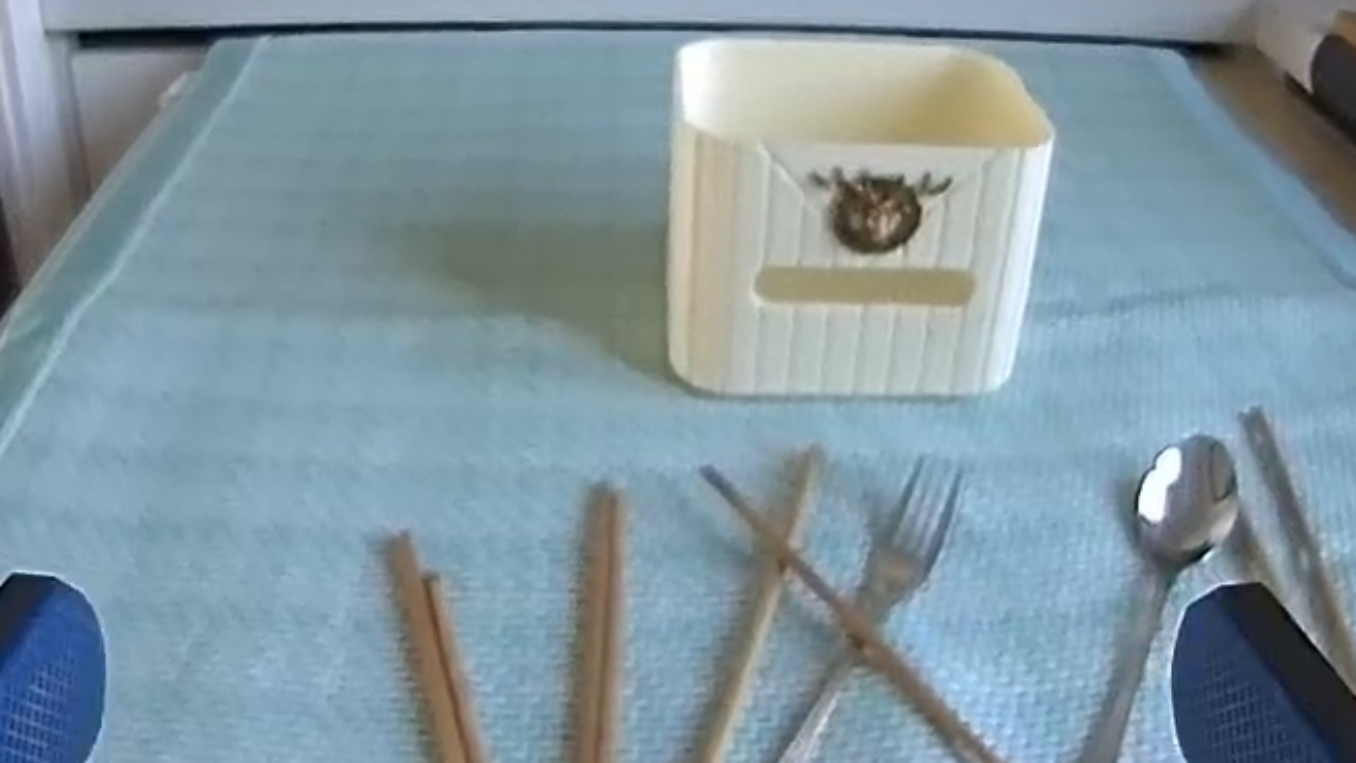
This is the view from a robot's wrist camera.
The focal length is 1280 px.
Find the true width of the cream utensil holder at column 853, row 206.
~15.6 centimeters
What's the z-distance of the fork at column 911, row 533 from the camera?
~47.5 centimeters
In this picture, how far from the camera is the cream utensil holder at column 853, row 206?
~51.8 centimeters
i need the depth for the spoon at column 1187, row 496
~47.1 centimeters
